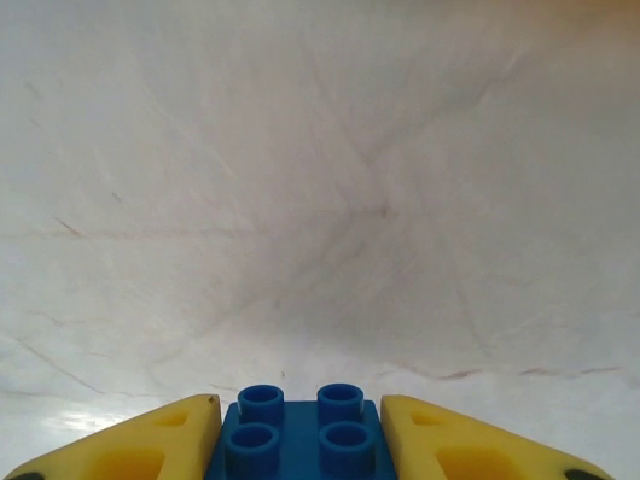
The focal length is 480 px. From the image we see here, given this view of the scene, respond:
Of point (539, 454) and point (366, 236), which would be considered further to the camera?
point (366, 236)

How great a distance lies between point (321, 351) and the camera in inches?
5.72

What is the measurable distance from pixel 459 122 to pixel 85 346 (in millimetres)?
135

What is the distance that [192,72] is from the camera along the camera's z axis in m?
0.14

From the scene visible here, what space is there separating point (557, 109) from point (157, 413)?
0.441 feet

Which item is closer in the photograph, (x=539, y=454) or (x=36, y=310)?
(x=539, y=454)

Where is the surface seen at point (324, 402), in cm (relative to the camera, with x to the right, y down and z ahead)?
(0.1, 3.3, 9.5)

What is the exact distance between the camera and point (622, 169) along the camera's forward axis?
0.14 m

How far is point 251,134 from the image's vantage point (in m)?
0.14

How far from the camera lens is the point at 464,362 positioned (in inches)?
5.70

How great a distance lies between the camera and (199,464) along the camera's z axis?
2.77 inches

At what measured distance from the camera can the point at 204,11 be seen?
5.62 inches

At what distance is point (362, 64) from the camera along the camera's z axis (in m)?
0.14

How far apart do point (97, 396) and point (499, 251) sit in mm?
133

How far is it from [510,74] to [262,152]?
0.08m

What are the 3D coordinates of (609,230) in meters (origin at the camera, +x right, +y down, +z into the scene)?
(0.085, -0.003, 0.143)
